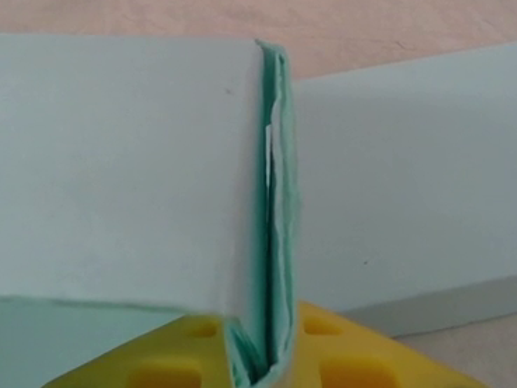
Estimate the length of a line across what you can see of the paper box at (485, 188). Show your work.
Real size ≈ 10.8 cm
Opposite edges: (460, 53), (508, 313)
Size in pixels = √((508 − 460)² + (313 − 53)²) = 264 px
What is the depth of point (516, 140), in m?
0.213
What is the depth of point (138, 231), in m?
0.073
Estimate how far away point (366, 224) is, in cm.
19.6
